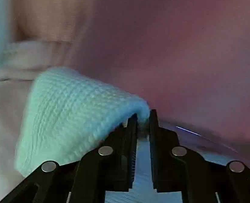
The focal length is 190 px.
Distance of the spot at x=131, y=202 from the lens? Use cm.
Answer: The camera is 27.1cm from the spot at x=131, y=202.
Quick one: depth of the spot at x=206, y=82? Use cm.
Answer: 23.4cm from the camera.
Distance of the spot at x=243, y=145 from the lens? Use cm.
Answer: It's about 31.0cm away.
